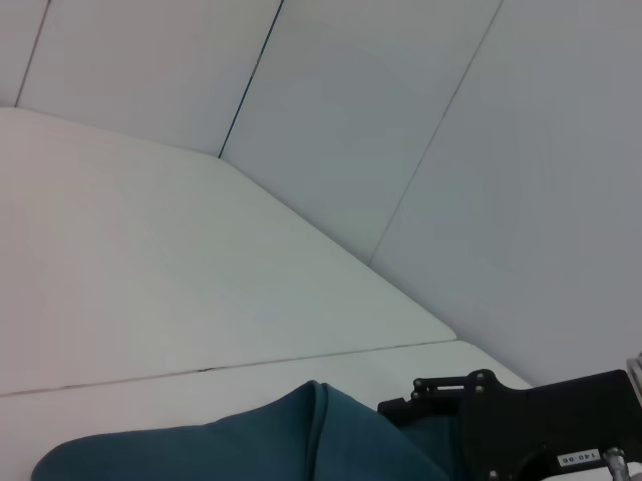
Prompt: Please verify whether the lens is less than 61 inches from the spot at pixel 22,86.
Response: yes

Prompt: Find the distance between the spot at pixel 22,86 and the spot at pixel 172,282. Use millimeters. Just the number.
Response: 464

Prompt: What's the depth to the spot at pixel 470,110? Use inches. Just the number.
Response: 35

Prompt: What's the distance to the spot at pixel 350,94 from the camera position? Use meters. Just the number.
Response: 1.01

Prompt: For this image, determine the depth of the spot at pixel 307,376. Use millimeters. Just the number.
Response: 546

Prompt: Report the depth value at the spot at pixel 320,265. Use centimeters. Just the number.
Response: 86

